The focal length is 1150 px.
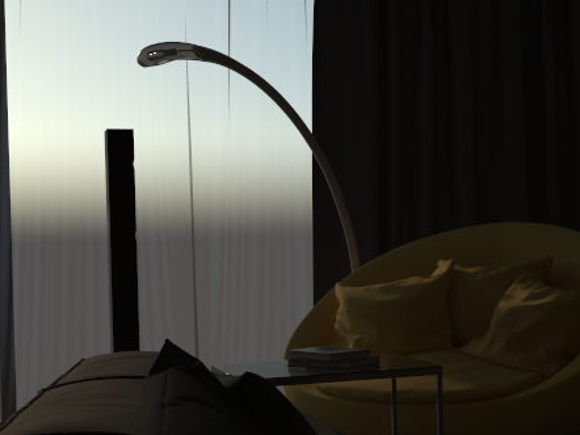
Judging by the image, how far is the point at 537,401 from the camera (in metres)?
4.12

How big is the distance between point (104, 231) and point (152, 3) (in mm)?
1274

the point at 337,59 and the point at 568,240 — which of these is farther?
the point at 337,59

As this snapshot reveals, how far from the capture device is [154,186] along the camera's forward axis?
6.40 meters

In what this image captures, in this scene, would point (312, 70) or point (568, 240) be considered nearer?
point (568, 240)

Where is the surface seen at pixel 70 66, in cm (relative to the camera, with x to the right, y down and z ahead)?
(-114, -80, 635)

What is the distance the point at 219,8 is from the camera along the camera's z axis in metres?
6.55

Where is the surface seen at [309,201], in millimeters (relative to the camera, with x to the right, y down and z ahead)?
(116, -93, 6674)

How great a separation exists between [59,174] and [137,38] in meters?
0.86

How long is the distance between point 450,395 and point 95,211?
279 centimetres

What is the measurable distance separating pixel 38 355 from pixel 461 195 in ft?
8.09

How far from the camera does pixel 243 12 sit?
21.8ft

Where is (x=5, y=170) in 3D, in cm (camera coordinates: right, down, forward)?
(-143, -23, 619)

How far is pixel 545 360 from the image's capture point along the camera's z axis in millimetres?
4337

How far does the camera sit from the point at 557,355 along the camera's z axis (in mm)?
4387

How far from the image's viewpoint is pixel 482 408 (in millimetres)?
4154

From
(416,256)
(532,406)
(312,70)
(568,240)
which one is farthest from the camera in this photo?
(312,70)

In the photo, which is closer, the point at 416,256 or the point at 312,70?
the point at 416,256

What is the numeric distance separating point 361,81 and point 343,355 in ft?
10.6

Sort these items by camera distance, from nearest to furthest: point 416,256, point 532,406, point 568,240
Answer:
point 532,406
point 568,240
point 416,256

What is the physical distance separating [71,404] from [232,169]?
4649mm

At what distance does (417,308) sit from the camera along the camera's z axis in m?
4.81

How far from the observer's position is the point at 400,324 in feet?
15.7
